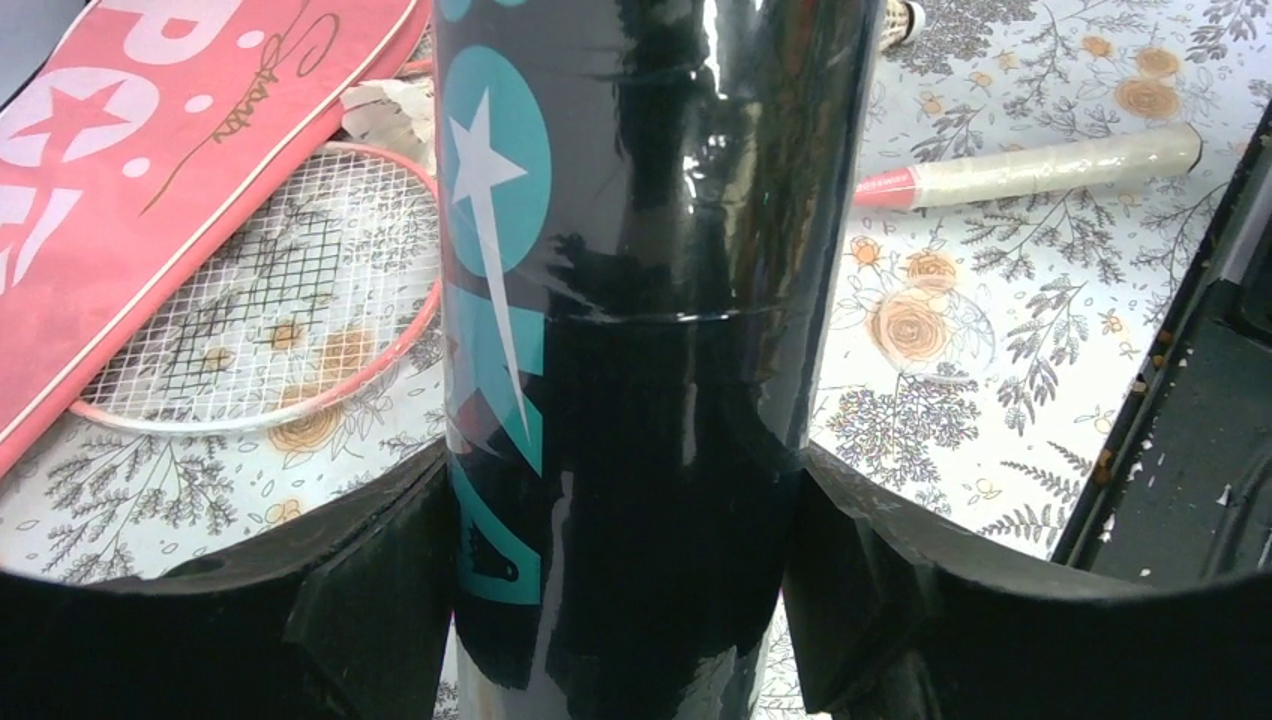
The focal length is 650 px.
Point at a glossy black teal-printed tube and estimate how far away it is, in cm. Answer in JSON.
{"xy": [651, 120], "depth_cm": 7.4}
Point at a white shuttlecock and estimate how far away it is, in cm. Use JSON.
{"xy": [386, 120], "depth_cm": 40.0}
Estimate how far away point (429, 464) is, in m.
0.122
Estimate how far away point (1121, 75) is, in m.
0.439
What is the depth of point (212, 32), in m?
0.451
